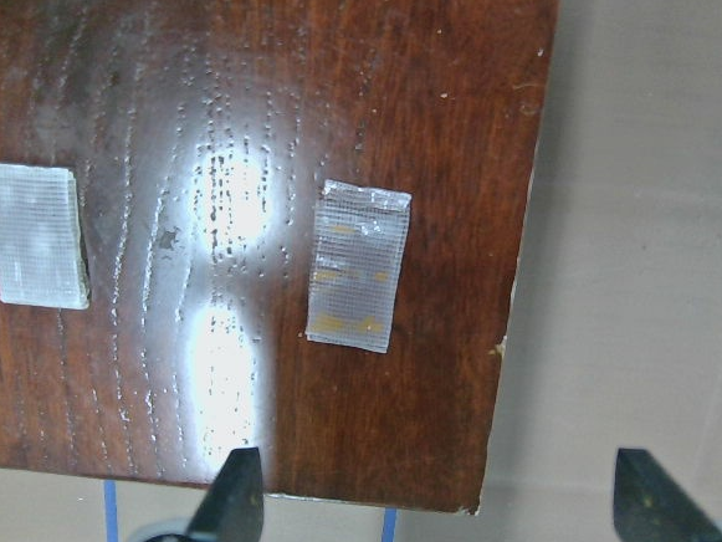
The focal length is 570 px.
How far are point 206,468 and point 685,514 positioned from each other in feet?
0.606

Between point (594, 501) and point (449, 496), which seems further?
point (594, 501)

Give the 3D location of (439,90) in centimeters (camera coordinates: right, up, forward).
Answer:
(2.7, 6.1, 19.5)

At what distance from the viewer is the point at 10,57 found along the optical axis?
0.203m

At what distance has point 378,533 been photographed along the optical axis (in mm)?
489

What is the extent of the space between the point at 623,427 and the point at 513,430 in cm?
8.5

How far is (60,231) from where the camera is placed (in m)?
0.215

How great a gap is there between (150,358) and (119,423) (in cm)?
3.3

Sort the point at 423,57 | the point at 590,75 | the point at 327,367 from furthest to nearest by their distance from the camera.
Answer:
1. the point at 590,75
2. the point at 327,367
3. the point at 423,57

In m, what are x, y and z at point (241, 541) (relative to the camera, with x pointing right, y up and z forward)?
(-0.027, -0.060, 0.128)

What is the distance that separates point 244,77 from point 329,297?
0.083 metres

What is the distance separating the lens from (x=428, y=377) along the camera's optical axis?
0.727 feet

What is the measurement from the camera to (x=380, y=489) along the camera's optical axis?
0.776 feet

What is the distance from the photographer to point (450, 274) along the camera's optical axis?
211 mm

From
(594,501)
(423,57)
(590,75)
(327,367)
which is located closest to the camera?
(423,57)

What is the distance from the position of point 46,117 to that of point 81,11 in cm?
3.8

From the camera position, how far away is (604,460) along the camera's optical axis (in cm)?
45.4

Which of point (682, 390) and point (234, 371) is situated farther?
point (682, 390)

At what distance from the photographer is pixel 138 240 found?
21.7 cm

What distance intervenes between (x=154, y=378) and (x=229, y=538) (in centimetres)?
12.5

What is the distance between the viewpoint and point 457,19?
0.189 metres

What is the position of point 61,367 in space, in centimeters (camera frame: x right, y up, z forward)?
(-11.9, -3.8, 23.2)

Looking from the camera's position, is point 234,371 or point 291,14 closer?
point 291,14
